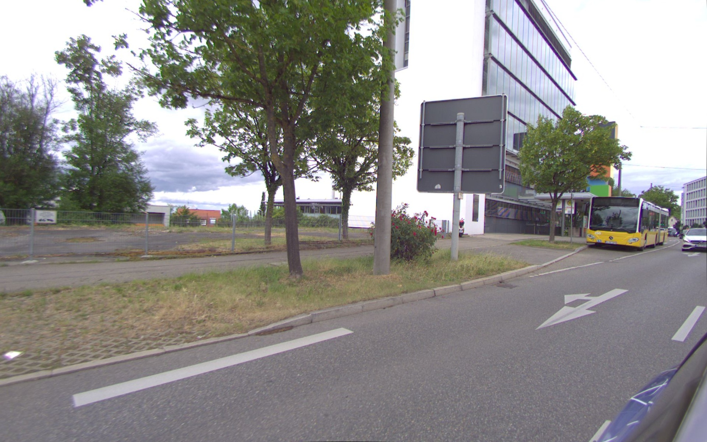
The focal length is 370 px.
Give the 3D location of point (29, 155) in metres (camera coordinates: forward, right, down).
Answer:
(25.19, -22.00, -4.06)

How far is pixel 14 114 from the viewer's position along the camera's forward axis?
81.2ft

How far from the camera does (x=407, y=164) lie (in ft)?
56.9

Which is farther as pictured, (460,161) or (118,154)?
(118,154)

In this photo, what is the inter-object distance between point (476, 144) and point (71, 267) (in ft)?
37.7

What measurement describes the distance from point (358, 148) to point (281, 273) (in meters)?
10.2

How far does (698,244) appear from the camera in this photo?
22081mm

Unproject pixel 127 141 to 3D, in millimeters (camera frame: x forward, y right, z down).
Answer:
(33162, -20034, -6559)

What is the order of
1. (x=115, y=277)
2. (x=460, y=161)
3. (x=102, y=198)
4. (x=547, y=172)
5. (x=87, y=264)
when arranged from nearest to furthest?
1. (x=115, y=277)
2. (x=87, y=264)
3. (x=460, y=161)
4. (x=547, y=172)
5. (x=102, y=198)

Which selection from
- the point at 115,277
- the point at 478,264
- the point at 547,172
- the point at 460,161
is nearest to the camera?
the point at 115,277

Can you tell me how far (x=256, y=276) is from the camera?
295 inches

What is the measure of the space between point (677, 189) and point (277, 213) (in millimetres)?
72316

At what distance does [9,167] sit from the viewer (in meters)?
24.2

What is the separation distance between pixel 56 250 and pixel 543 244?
72.8ft

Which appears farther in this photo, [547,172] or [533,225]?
[533,225]

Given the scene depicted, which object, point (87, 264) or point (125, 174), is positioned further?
point (125, 174)

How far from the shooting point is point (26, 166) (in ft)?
80.4

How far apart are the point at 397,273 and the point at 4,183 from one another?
2938cm

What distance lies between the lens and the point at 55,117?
2745 centimetres

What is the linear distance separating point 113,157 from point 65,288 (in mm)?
27664

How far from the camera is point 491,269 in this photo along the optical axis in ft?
32.1

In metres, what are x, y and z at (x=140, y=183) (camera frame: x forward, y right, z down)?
(31.76, -18.12, -2.74)

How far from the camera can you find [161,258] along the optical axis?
32.7 feet
